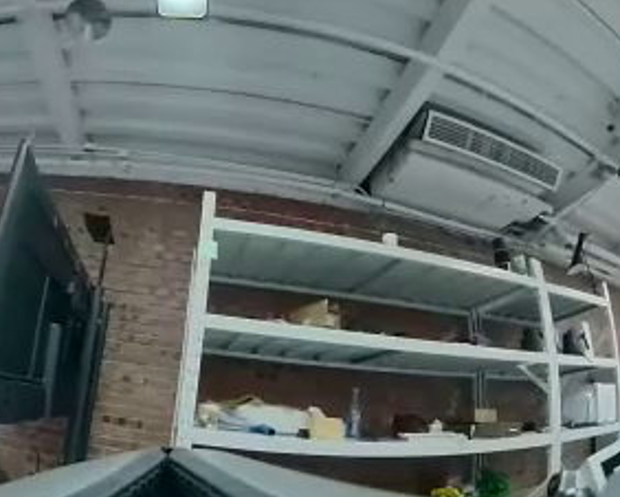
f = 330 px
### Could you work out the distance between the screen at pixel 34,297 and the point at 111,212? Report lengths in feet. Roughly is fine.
Approx. 4 feet.

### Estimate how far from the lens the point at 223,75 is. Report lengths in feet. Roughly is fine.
Approx. 6 feet.

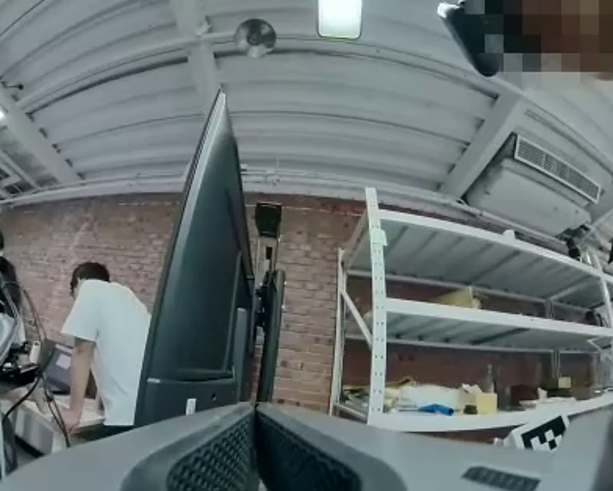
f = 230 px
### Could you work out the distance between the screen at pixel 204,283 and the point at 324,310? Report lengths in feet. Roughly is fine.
Approx. 4 feet.

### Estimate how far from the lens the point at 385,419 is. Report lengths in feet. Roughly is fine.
Approx. 2 feet.

